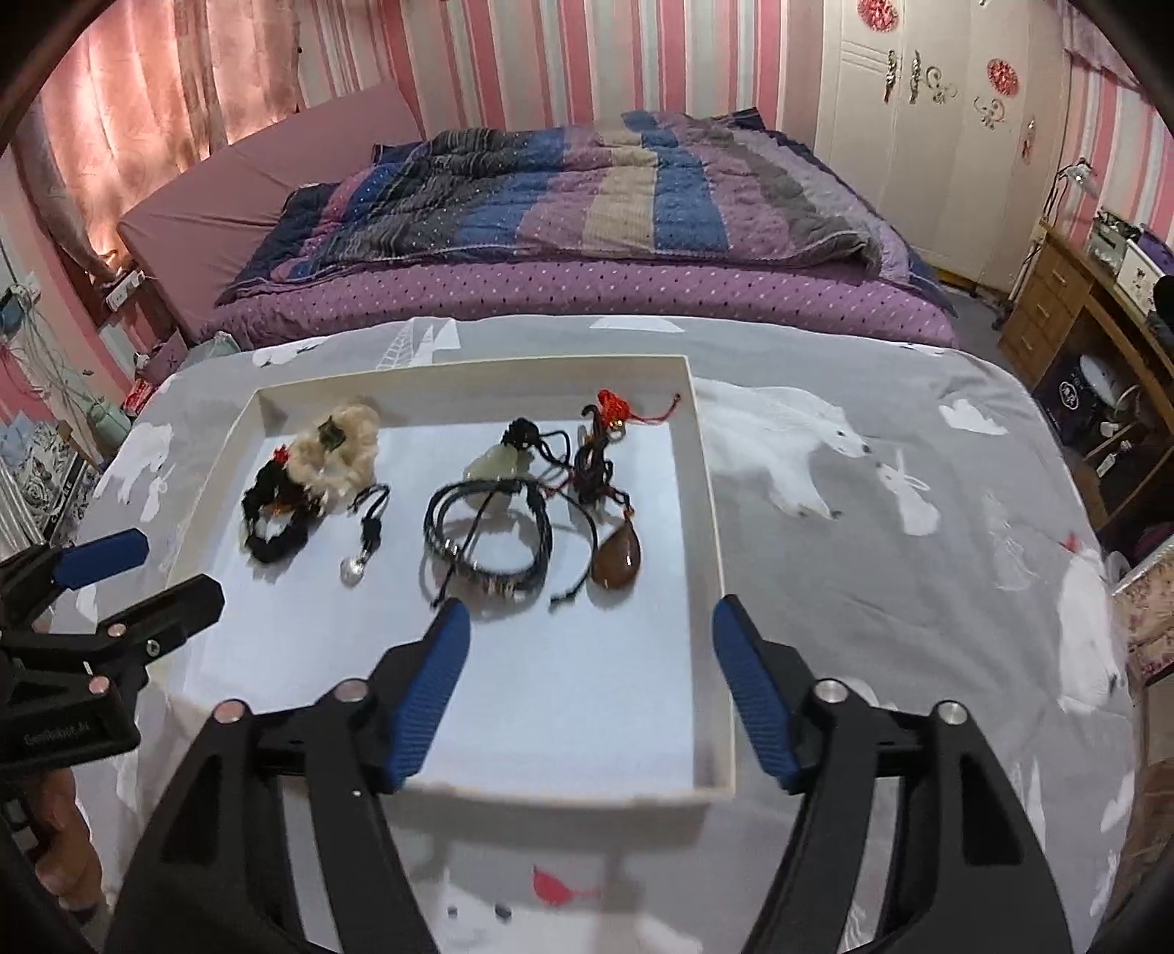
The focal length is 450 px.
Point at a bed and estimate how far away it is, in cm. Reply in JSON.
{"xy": [588, 221], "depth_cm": 93.0}
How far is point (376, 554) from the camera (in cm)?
23.6
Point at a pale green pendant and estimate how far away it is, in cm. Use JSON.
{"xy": [500, 463], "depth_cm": 25.4}
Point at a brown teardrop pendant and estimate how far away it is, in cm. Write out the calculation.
Pixel: (617, 562)
Edges: (603, 588), (634, 529)
Span in pixels = sqrt((634 - 603)^2 + (588 - 529)^2) = 67 px
Physical span ≈ 3.3 cm
Distance from the camera = focal length * physical span / span in pixels = 450 * 3.3 / 67 = 22.2 cm
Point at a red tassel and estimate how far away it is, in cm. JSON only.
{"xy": [613, 408], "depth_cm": 25.3}
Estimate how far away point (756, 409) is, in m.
0.280
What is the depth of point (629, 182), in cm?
109.9
